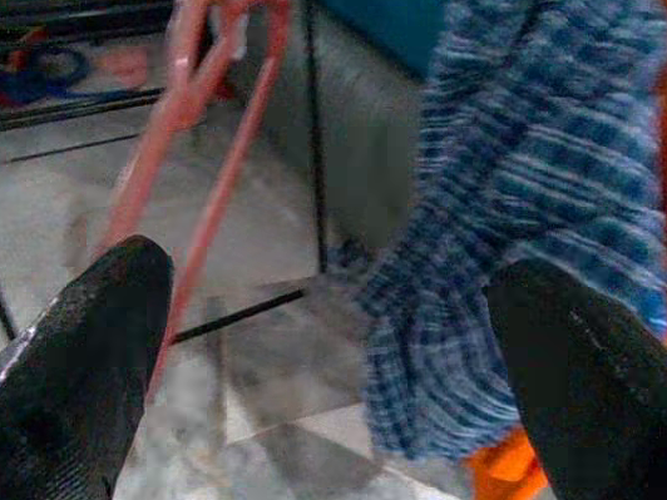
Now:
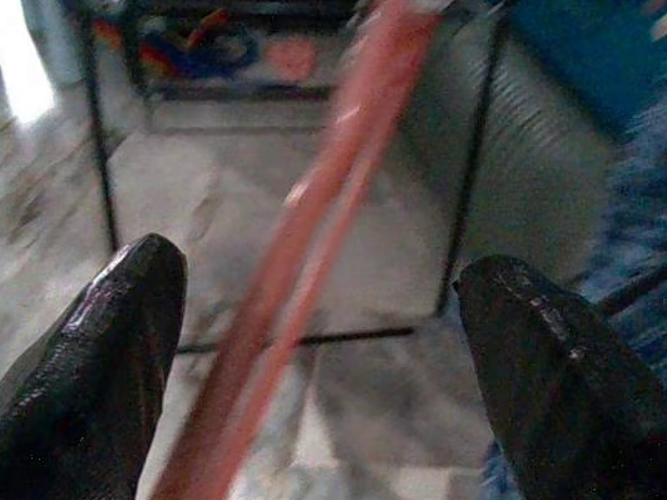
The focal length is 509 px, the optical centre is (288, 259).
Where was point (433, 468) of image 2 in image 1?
[350, 406]
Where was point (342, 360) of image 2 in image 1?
[247, 336]
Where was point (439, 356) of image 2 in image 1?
[332, 308]
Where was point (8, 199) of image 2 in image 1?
out of view
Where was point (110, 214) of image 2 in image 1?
out of view
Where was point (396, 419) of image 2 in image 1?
[309, 373]
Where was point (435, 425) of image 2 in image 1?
[344, 368]
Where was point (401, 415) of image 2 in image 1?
[313, 369]
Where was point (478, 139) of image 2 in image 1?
[314, 105]
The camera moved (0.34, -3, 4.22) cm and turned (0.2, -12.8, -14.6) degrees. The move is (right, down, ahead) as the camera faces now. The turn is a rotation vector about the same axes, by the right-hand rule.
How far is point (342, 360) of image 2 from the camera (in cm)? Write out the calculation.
In image 1: (247, 336)
Lens distortion: small
Without the rotation = (247, 336) rotated by (-0.2, 12.8, 14.6) degrees = (342, 340)
Shift in y = 340 − 360 = -20 px
Pixels from centre = 340 − 259 = 81 px
Depth = (focal length × move down − pixels from centre × move ahead) / shift = (509 × (-3) − 81 × 4.22) / (-20) = (-1527 − 341.82) / (-20) = -1868.82 / (-20) = 93.4 cm
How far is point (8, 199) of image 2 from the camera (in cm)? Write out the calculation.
In image 1: out of view, so can't triangulate
Estimated depth ≈ 106.9 cm
